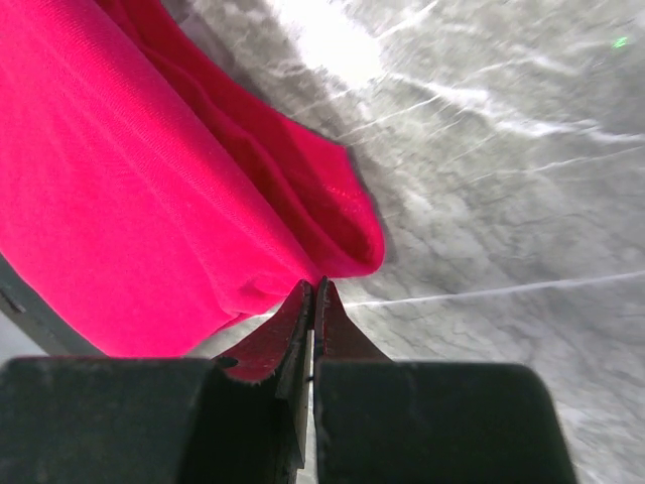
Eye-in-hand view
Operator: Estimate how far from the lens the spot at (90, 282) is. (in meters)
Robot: Its depth is about 0.231 meters.
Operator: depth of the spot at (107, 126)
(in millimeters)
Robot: 153 millimeters.
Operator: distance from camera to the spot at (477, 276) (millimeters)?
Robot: The spot at (477, 276) sits about 160 millimeters away.
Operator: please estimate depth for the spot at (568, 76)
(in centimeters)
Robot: Its depth is about 11.5 centimeters.
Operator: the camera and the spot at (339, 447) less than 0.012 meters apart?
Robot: No
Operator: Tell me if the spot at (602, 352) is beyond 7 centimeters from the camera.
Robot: Yes
